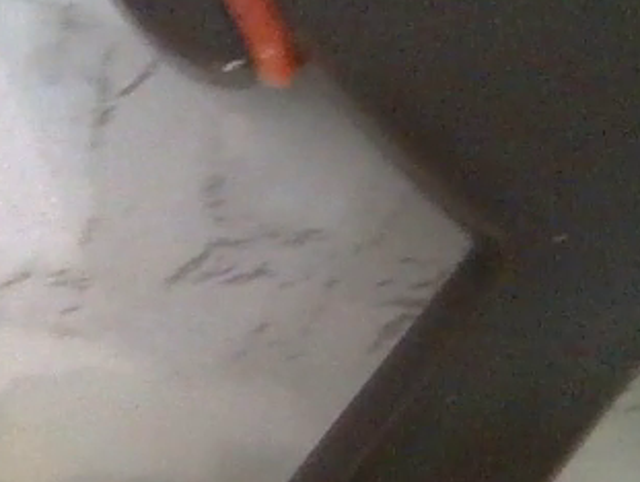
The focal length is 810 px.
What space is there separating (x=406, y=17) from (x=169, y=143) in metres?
0.030

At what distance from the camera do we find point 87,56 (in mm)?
90

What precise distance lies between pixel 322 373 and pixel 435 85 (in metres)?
0.034

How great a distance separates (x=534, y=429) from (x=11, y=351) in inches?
2.28

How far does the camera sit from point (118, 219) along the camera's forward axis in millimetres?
91

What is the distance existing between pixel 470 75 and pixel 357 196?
0.065 feet

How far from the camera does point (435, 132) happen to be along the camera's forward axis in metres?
0.078

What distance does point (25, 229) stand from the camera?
0.091m

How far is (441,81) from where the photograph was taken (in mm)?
78

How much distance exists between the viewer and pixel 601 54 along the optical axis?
0.076 meters

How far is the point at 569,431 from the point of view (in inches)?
3.00

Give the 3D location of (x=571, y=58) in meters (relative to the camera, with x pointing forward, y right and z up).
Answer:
(0.077, 0.024, 0.017)

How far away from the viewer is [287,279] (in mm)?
91

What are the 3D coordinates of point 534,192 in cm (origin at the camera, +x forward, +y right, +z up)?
(7.7, 2.1, 0.5)

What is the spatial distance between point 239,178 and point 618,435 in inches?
2.08

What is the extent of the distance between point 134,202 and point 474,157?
0.038m

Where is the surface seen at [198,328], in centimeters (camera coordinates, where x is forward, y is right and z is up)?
(9.1, -1.4, -1.0)

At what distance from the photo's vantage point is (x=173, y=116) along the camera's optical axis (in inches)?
3.56
